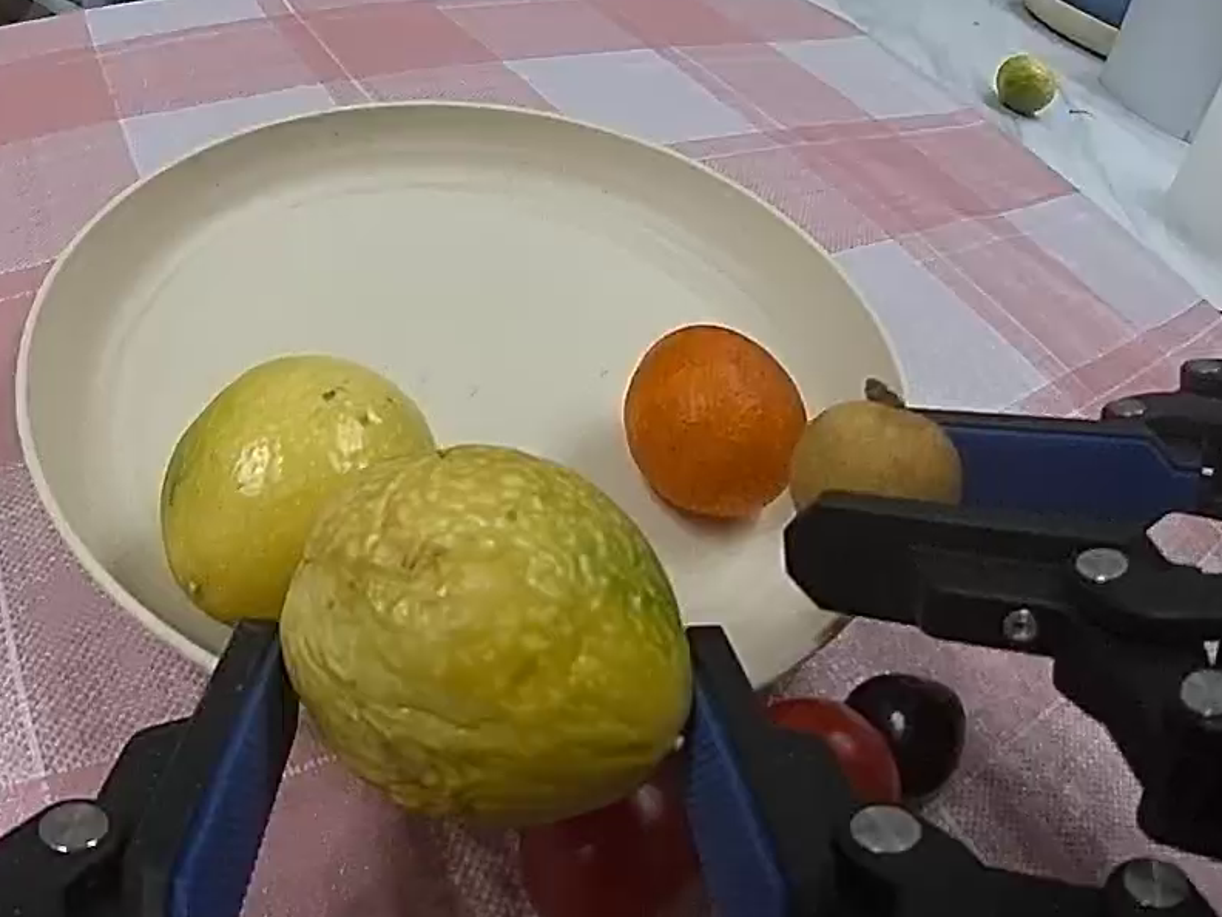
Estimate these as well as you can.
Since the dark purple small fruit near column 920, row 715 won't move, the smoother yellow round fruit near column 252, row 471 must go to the right in the image to meet it.
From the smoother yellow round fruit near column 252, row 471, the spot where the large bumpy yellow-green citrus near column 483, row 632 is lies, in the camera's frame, 1.4 inches to the right, 0.5 inches down and 1.9 inches back.
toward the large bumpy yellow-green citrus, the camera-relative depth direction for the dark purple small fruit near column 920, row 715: closer
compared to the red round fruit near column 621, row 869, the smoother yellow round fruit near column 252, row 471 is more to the left in this shot.
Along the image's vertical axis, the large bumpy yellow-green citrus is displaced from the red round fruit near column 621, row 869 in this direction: up.
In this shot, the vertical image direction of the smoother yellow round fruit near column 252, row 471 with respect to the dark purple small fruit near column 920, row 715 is up.
